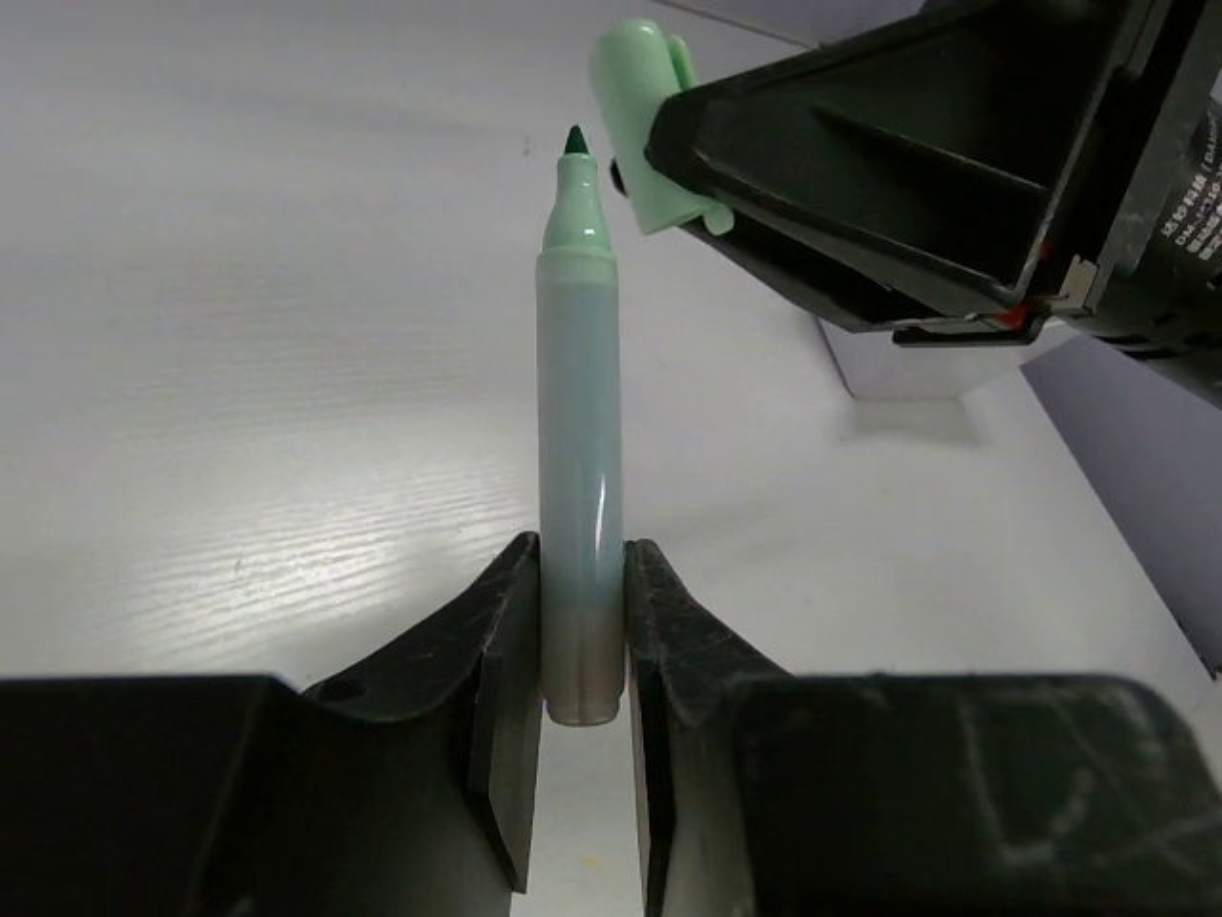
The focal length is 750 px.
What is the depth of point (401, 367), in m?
0.332
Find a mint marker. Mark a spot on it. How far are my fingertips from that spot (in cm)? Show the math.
Where the fingertips would meet: pixel (586, 550), depth ≈ 14.9 cm
Mint marker: pixel (575, 268), depth ≈ 13.1 cm
Forward = object depth - fingertip depth = 13.1 - 14.9 = -1.8 cm
Right of the fingertips ≈ -0.1 cm
Down from the fingertips ≈ -5.1 cm
Total distance = sqrt(forward^2 + right^2 + down^2) = sqrt((-1.8)^2 + (-0.1)^2 + (-5.1)^2) = 5.4 cm
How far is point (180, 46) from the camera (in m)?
0.347
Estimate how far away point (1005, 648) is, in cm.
47.6
